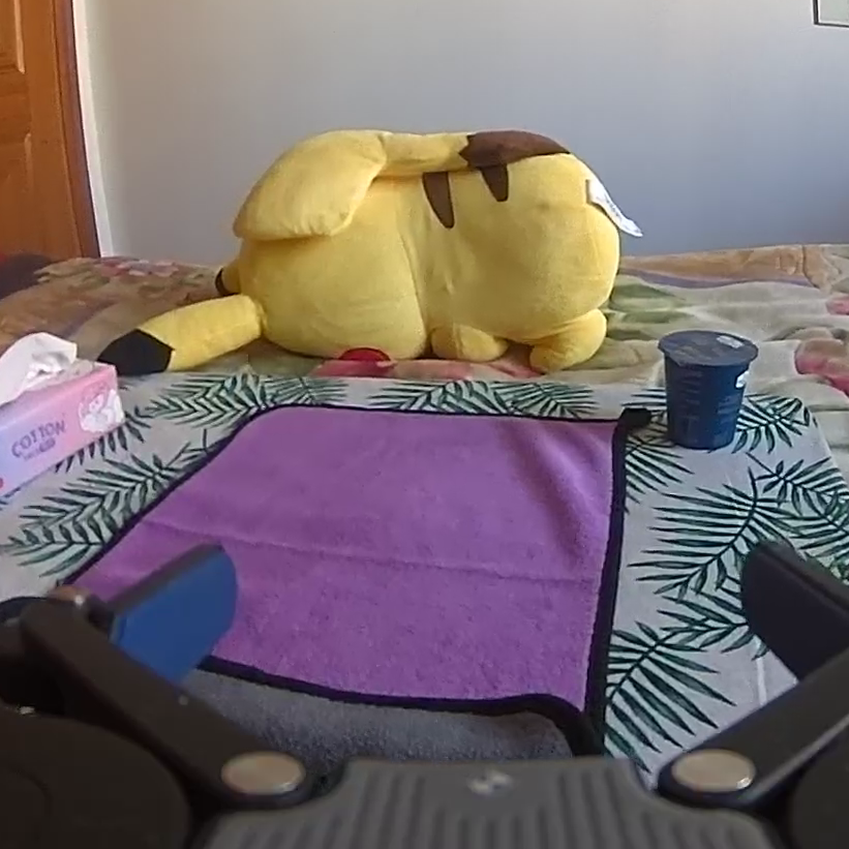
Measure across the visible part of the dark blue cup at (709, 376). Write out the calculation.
Physical span ~ 8.0 cm
Endpoints: (709, 331), (709, 449)
Span in pixels = 449 - 331 = 118 px
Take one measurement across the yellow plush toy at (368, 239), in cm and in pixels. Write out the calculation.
Physical span ~ 21.0 cm
Endpoints: (367, 131), (369, 347)
Span in pixels = sqrt((369 - 367)**2 + (347 - 131)**2) = 216 px
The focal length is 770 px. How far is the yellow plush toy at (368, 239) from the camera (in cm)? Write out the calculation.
Distance = focal length * physical span / span in pixels = 770 * 21.0 / 216 = 74.9 cm
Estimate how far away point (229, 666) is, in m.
0.30
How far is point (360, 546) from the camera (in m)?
0.40
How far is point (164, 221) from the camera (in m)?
1.86
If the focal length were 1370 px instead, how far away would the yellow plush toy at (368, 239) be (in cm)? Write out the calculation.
Distance = focal length * physical span / span in pixels = 1370 * 21.0 / 216 = 133.2 cm
